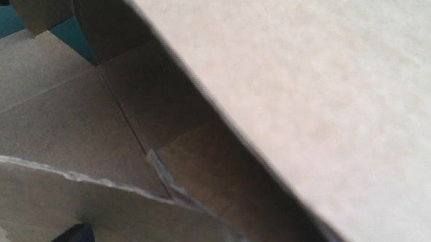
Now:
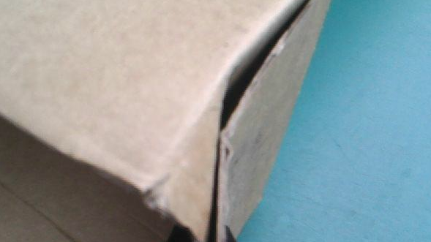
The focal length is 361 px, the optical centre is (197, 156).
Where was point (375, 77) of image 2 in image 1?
out of view
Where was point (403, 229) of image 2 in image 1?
out of view
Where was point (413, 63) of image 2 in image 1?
out of view
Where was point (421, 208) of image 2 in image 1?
out of view
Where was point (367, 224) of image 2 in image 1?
out of view
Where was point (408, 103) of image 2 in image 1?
out of view
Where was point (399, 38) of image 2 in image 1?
out of view
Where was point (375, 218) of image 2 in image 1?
out of view
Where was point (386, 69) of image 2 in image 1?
out of view
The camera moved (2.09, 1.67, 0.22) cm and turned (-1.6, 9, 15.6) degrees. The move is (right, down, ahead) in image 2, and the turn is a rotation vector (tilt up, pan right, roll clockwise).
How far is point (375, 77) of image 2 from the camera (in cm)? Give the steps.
In image 1: out of view, so can't triangulate
Depth by eye ≈ 28.4 cm
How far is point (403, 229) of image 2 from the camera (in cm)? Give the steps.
In image 1: out of view, so can't triangulate
Depth by eye ≈ 23.6 cm
